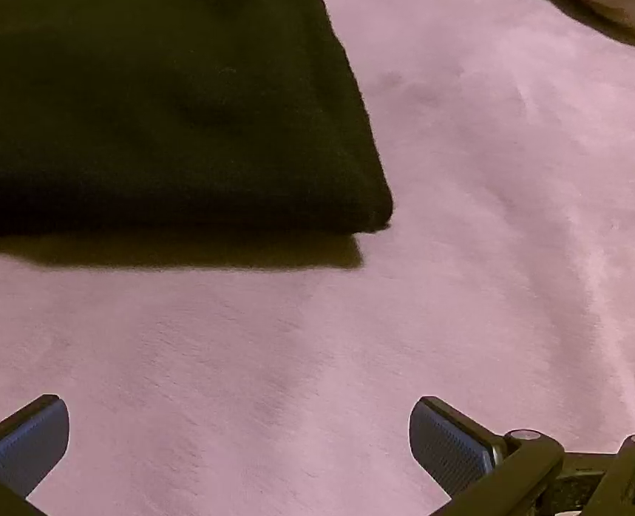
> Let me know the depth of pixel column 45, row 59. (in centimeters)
26.2cm
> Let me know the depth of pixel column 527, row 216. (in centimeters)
32.4cm
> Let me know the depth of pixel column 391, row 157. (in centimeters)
34.7cm
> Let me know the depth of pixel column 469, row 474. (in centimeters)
10.0cm
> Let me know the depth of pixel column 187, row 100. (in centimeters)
26.4cm
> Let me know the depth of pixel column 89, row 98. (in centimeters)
25.5cm
